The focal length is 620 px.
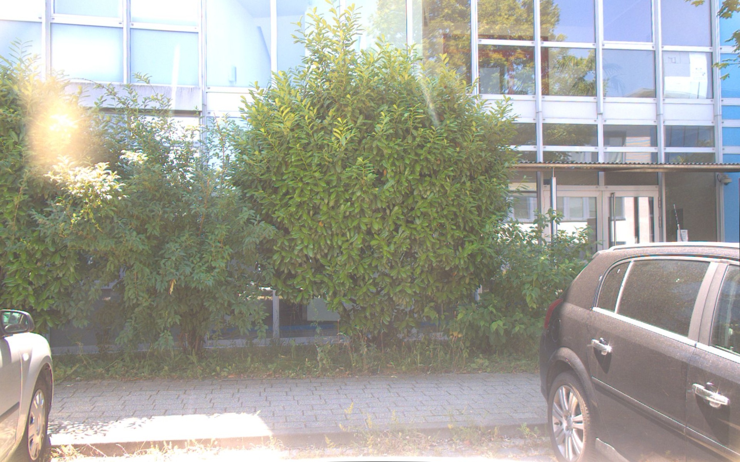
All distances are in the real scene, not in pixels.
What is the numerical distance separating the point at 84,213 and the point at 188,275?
107cm

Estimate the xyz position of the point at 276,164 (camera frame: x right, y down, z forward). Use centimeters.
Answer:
(-107, -64, 669)

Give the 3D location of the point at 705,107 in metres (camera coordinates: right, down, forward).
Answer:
(6.31, -2.18, 11.94)

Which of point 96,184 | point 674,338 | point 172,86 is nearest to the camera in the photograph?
point 674,338

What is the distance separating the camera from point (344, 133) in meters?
6.65

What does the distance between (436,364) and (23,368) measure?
14.2 ft

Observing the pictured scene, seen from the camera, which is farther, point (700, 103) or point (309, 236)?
point (700, 103)

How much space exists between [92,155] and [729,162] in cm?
1119

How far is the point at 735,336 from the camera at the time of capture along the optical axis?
9.63 feet

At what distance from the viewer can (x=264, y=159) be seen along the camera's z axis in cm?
670

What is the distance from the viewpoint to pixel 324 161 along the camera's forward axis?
6507 mm

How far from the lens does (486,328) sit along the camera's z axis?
274 inches

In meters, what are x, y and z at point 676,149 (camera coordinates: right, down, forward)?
(5.70, -1.41, 11.80)

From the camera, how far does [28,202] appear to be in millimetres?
5966

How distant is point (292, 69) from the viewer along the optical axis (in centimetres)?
737

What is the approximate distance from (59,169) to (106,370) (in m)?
2.05

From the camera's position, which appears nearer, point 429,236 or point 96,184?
point 96,184

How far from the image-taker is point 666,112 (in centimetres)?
1181

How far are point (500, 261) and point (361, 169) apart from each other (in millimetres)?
2058

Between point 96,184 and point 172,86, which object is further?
point 172,86

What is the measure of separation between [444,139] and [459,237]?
3.48 ft

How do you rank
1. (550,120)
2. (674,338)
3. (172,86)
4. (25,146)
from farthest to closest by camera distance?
(550,120), (172,86), (25,146), (674,338)

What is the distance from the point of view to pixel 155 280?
238 inches
